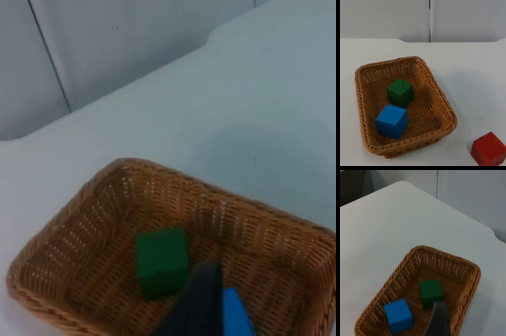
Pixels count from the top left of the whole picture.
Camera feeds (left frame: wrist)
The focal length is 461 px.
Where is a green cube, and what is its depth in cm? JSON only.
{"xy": [162, 262], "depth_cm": 44.3}
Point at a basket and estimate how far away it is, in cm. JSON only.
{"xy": [59, 234], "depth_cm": 47.8}
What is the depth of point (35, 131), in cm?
67.4
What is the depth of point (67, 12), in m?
0.64
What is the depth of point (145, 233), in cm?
46.6
